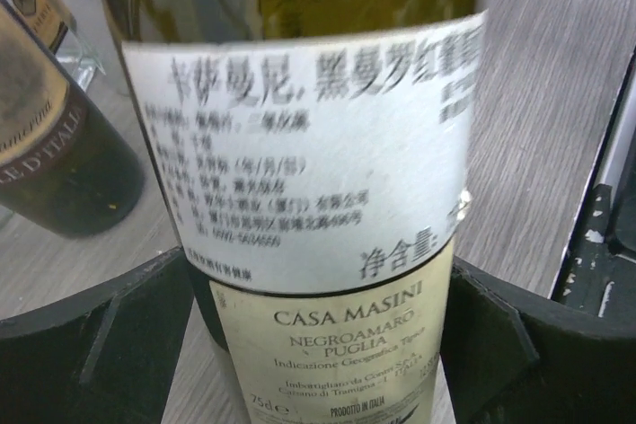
1. right or left: the wine bottle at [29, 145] position relative to gripper in the photo?
Left
2. The wine bottle doesn't move. Which way, right or left, does the pale printed label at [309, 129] need to travel in the image to reach it?
Left
3. What is the depth of the pale printed label relative to the wine bottle, as seen from the camera: closer or farther?
Closer
